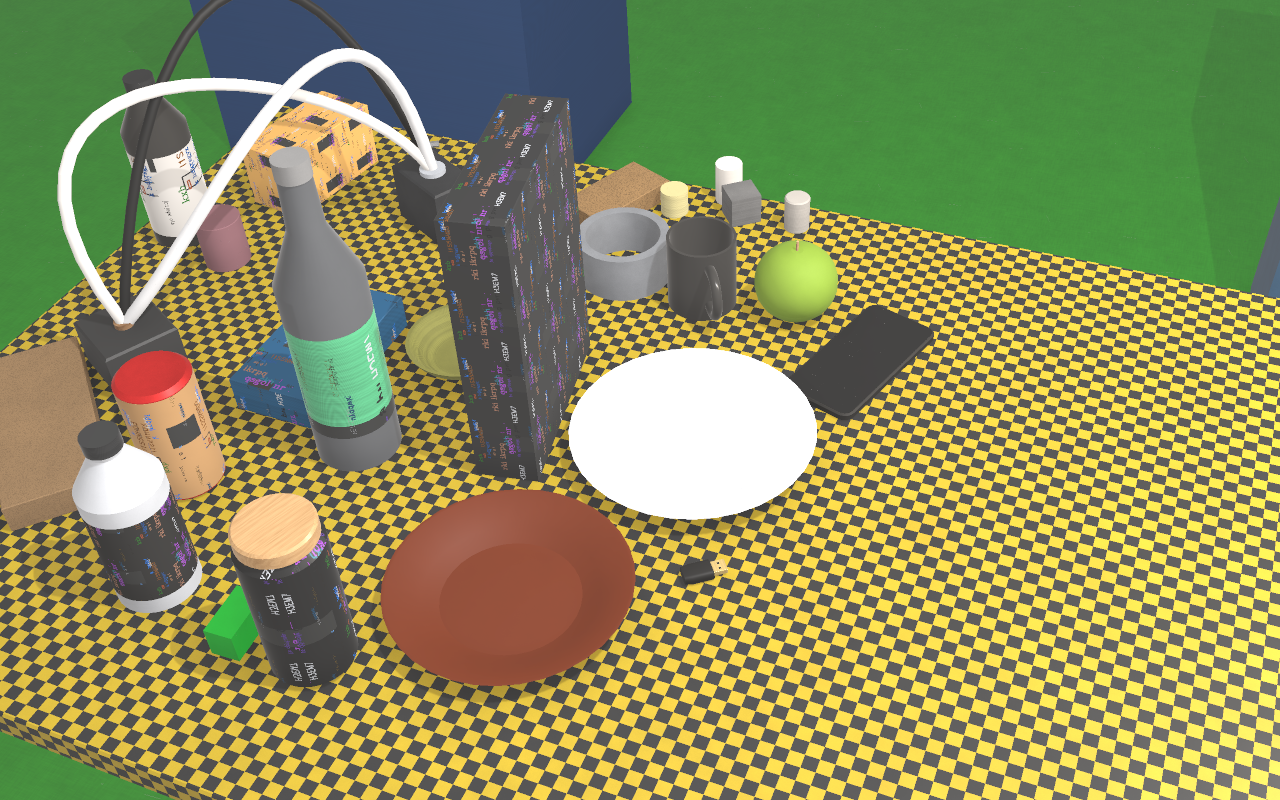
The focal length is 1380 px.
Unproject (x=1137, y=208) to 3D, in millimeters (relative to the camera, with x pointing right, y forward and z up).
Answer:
(1022, 2844, 394)

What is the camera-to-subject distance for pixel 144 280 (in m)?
1.452

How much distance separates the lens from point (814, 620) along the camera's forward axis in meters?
1.082

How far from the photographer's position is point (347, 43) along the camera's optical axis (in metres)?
1.375

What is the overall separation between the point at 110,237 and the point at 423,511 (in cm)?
202.3

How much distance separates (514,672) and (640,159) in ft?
7.077

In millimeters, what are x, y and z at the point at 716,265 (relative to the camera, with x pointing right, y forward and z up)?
(73, 1320, 128)

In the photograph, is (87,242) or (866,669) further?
(87,242)

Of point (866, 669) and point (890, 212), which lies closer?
point (866, 669)

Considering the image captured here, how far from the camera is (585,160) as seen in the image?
3061 mm

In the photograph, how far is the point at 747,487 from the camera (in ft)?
3.871

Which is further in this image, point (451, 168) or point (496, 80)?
point (496, 80)

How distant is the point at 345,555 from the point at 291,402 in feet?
0.583

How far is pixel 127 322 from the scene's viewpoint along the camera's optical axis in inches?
51.48

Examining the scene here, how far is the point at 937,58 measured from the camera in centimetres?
333.8

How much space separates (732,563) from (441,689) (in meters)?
0.255

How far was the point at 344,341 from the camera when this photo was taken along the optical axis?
3.715 feet
